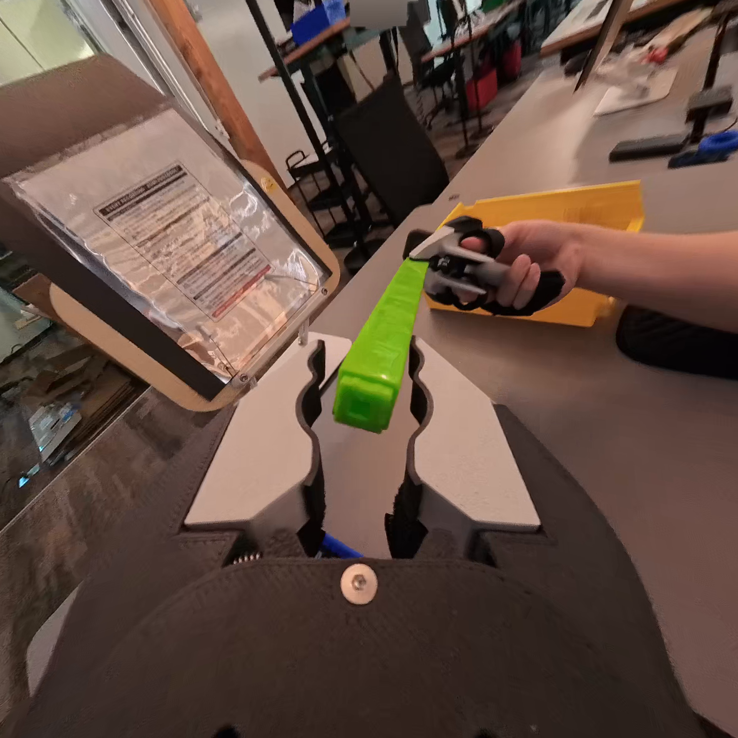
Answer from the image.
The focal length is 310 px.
| range delta the surface at (107, 523) minus the surface at (653, 152) | 95 cm |
| viewer distance to the surface at (241, 80) | 412 cm |
| the surface at (301, 236) or the surface at (734, 540) in front | the surface at (734, 540) |
| the surface at (251, 485) vs the surface at (712, 471) farther | the surface at (712, 471) |
| the surface at (734, 540) to the surface at (653, 152) straight line | 83 cm |
